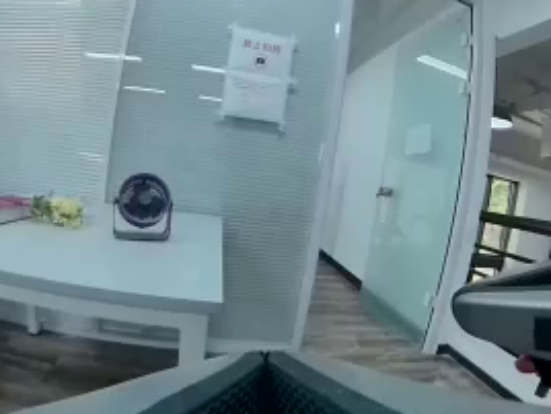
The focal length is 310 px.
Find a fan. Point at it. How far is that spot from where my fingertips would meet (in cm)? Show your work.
Where the fingertips would meet: at (284, 350), depth ≈ 11.0 cm
Fan: at (142, 207), depth ≈ 87.1 cm
Forward = object depth − fingertip depth = 87.1 − 11.0 = 76.1 cm
Right of the fingertips ≈ -35.8 cm
Down from the fingertips ≈ -5.5 cm
Total distance = √(forward² + right² + down²) = √(76.1² + (-35.8)² + (-5.5)²) = 84.3 cm
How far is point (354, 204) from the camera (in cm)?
319.0
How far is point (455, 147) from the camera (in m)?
1.881
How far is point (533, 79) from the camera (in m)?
1.976
